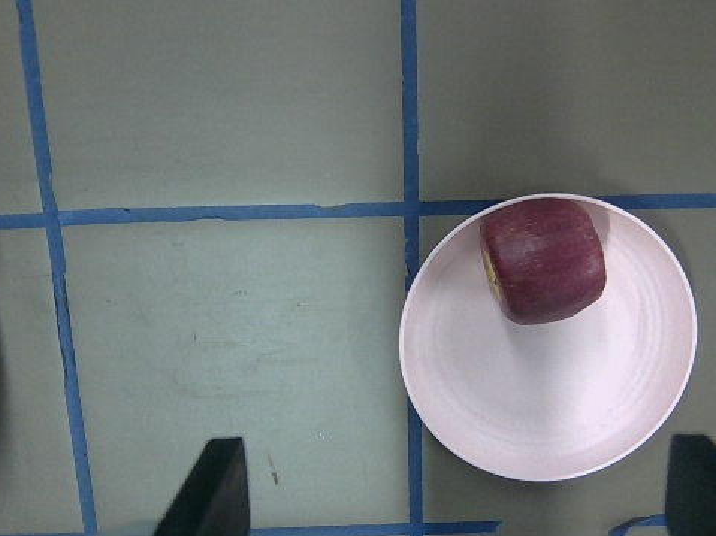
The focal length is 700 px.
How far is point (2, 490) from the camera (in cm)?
50.5
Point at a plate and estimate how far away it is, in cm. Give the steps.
Location: (547, 402)
Endpoints: (399, 336), (695, 336)
Span in the image = 695 - 399 = 296 px
True span ≈ 19.7 cm
Depth = focal length * true span / span in the image = 700 * 19.7 / 296 = 46.6 cm
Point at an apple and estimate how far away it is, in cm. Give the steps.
Location: (540, 245)
Endpoints: (527, 200), (561, 318)
Span in the image = sqrt((561 - 527)^2 + (318 - 200)^2) = 123 px
True span ≈ 7.3 cm
Depth = focal length * true span / span in the image = 700 * 7.3 / 123 = 41.5 cm
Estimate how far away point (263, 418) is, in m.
0.498
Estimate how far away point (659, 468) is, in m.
0.512
